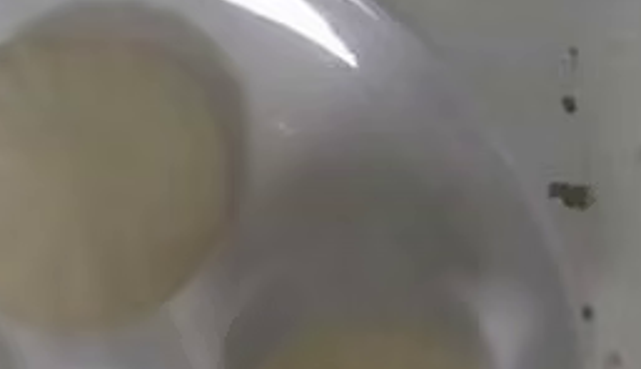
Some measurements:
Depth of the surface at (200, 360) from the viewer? 0.235 meters
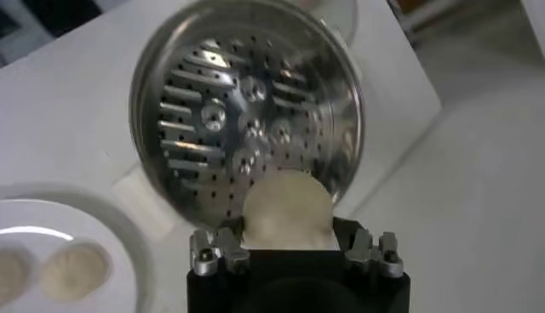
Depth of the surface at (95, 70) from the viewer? 0.448 meters
